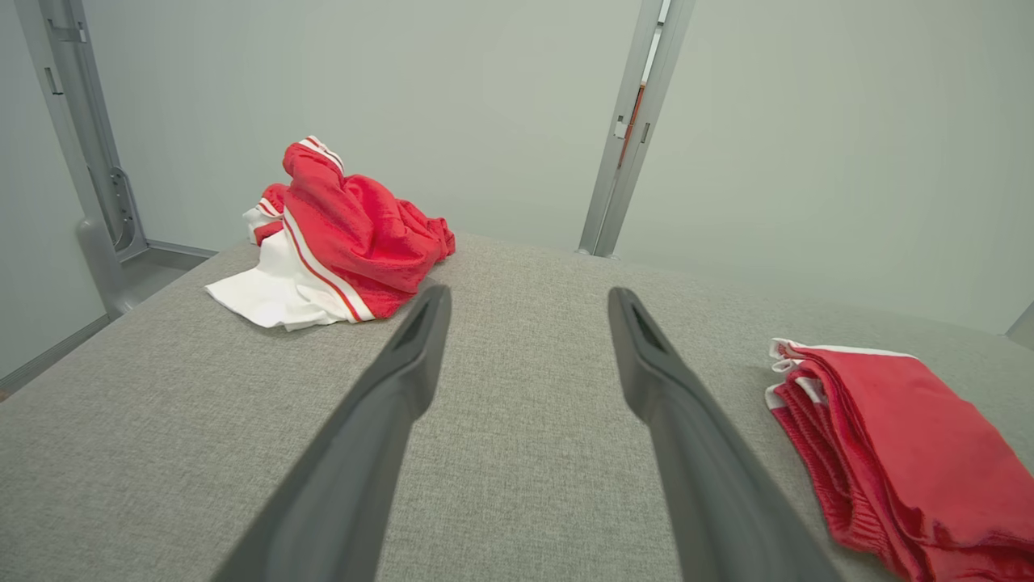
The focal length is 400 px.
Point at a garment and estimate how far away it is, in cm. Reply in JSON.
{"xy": [353, 245], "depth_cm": 30.2}
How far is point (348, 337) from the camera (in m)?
0.286
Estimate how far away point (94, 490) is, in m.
0.177
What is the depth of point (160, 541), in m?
0.165
